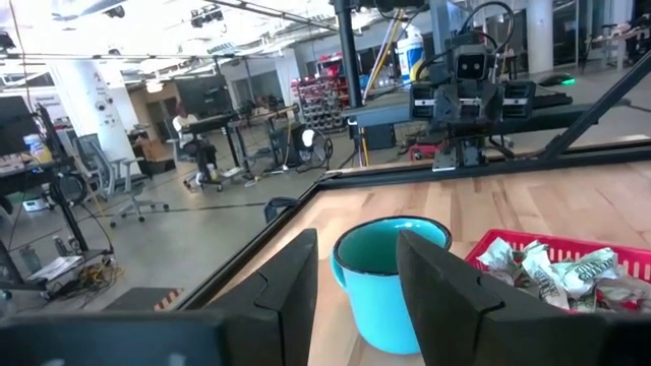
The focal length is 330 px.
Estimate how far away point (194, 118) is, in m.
4.098
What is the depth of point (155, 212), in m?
3.865
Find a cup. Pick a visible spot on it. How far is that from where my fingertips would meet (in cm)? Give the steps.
Where the fingertips would meet: at (359, 243), depth ≈ 11.0 cm
Cup: at (381, 280), depth ≈ 28.1 cm
Ahead = object depth − fingertip depth = 28.1 − 11.0 = 17.1 cm
Right of the fingertips ≈ 3.6 cm
Down from the fingertips ≈ 6.1 cm
Straight-line distance = √(ahead² + right² + down²) = √(17.1² + 3.6² + 6.1²) = 18.5 cm
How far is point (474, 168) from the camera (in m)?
0.713
